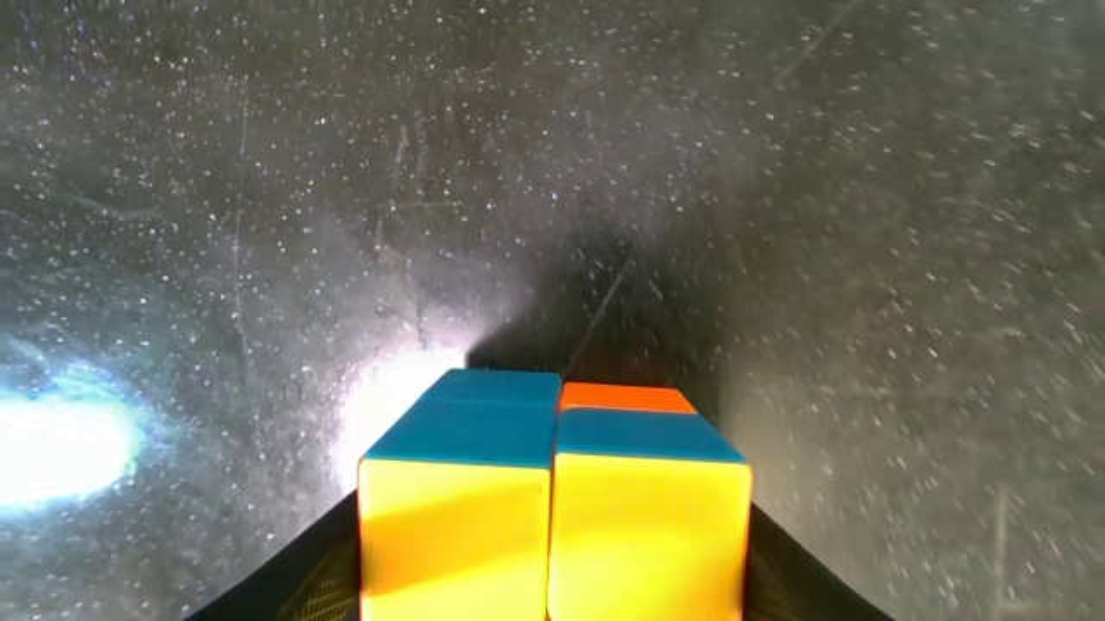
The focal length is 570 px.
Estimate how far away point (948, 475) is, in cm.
12.0
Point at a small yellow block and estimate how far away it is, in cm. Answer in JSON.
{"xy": [454, 516], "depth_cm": 7.8}
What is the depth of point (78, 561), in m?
0.140
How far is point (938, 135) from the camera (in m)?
0.117
